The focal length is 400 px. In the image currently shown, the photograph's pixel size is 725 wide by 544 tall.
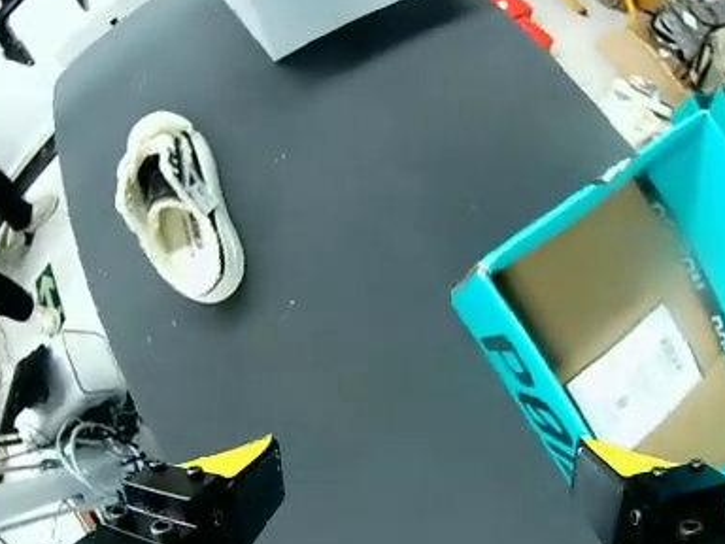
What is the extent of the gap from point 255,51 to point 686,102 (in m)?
1.301

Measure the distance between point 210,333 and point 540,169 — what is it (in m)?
0.408

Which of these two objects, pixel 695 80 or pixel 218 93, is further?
pixel 695 80

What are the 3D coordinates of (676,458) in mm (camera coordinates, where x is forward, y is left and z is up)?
(316, -357, -213)

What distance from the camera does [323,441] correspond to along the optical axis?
37.7 cm

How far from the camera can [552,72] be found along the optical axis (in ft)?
1.423

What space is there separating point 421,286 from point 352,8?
1.260 ft

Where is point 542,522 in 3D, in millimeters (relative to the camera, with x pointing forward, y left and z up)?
(330, -183, -266)

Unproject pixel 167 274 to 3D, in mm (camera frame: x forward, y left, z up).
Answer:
(375, 202, 1)

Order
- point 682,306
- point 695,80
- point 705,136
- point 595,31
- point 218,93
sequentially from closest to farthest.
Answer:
1. point 705,136
2. point 682,306
3. point 218,93
4. point 695,80
5. point 595,31

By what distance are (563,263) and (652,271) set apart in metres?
0.117

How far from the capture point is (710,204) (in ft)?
0.942

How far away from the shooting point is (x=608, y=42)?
122.4 centimetres

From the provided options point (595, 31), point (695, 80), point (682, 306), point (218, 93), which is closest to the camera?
point (682, 306)

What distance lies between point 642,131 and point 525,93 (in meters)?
1.141

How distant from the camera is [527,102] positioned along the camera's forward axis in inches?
16.81

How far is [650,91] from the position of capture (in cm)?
113.3

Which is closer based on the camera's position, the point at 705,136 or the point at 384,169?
the point at 705,136

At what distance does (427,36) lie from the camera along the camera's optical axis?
18.13 inches

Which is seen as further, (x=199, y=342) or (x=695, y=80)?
(x=695, y=80)

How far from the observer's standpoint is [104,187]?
0.473 metres

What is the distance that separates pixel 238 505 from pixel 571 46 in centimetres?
177.2

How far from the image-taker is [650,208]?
375mm
